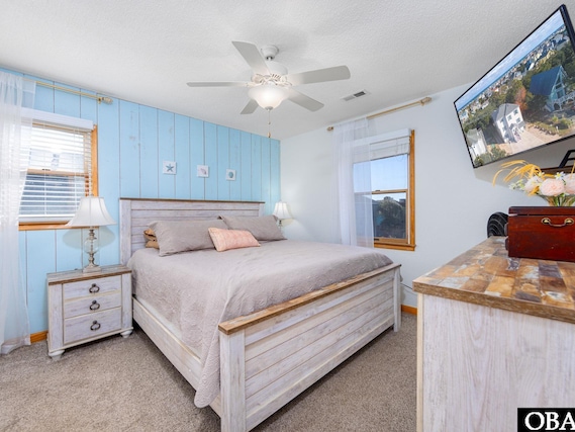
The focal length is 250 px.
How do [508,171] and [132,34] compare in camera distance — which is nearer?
[132,34]

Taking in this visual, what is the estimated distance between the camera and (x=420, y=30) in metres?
1.82

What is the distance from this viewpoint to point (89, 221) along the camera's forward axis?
85.8 inches

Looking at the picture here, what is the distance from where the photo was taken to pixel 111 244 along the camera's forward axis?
2.62 m

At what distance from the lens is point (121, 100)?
2717mm

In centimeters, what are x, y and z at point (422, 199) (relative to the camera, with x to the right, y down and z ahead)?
(155, -19, 299)

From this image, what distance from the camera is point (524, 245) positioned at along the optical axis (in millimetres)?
1081

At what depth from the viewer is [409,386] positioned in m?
1.78

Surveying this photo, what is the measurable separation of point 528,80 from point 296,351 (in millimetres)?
2216

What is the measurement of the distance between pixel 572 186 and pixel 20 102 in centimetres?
374

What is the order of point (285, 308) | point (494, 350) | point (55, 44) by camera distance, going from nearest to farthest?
point (494, 350), point (285, 308), point (55, 44)

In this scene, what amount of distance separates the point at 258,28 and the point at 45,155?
7.54ft

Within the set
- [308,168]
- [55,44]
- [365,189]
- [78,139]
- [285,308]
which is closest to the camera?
[285,308]

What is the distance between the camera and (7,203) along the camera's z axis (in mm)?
1979

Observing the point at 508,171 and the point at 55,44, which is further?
the point at 508,171

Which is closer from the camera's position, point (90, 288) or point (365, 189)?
point (90, 288)

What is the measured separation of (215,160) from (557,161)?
11.7 ft

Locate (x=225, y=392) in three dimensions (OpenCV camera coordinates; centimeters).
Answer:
(-31, 87, 124)

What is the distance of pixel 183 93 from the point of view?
2622 millimetres

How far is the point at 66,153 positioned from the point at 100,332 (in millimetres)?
1764

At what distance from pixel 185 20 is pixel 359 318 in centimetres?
252

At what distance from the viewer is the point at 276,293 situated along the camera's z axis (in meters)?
1.55

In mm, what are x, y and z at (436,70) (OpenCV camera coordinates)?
(1332, -1315, 2356)
